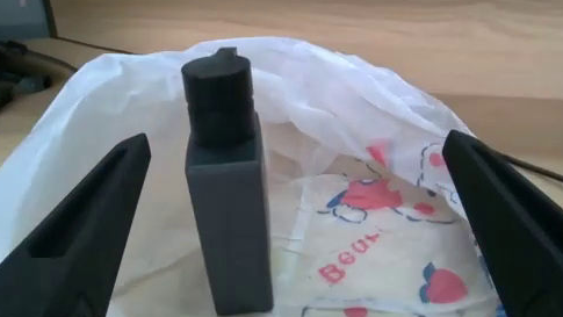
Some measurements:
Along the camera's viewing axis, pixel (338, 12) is 44.3 cm out.
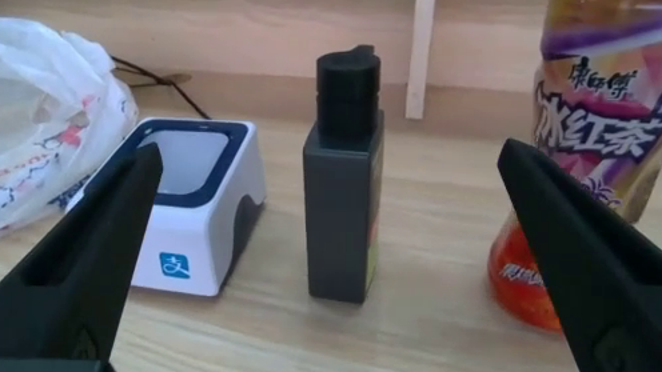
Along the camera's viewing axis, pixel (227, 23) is 57.7 cm out.
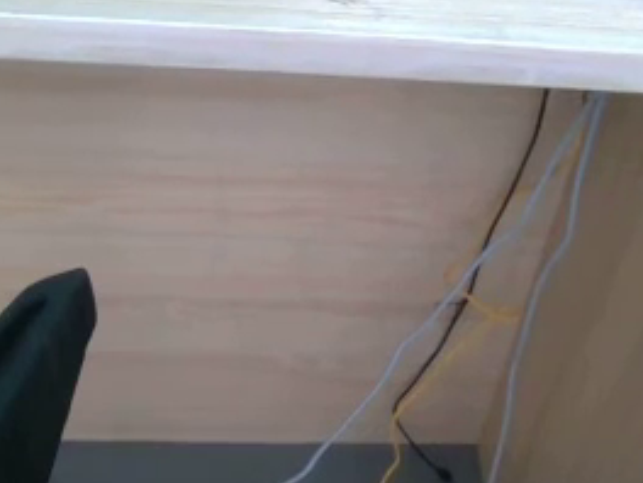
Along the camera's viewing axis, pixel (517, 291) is 108.2 cm out.
